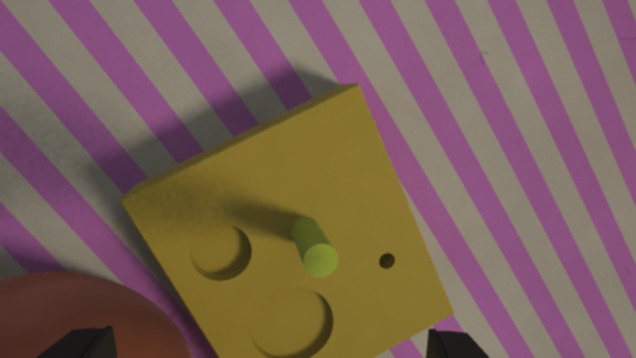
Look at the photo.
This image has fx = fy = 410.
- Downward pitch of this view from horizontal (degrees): 74 degrees
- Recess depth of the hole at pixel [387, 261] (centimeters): 0.4 cm
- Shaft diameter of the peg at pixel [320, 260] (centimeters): 0.9 cm
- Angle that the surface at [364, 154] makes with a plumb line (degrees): 90 degrees
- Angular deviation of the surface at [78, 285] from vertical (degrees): 9 degrees
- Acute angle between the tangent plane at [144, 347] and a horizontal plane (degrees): 86 degrees
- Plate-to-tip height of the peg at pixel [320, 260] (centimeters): 2.4 cm
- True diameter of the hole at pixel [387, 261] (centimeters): 0.6 cm
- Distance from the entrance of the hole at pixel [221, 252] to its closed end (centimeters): 0.4 cm
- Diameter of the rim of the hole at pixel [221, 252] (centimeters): 1.8 cm
